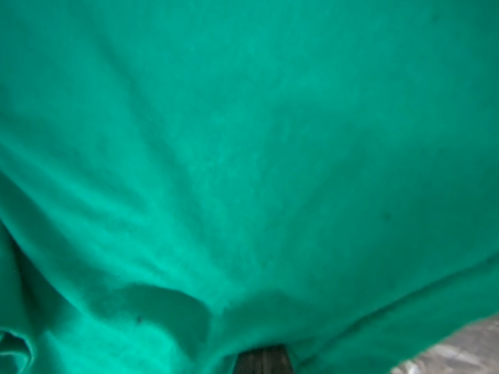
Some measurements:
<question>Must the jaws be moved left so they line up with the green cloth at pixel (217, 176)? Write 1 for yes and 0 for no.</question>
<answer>1</answer>
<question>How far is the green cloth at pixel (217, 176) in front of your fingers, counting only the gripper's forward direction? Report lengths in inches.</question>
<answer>0.6 inches</answer>
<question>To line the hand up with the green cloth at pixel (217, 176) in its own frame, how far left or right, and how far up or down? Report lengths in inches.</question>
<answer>0.6 inches to the left and 2.4 inches up</answer>
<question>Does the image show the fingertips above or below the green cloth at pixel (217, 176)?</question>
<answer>below</answer>
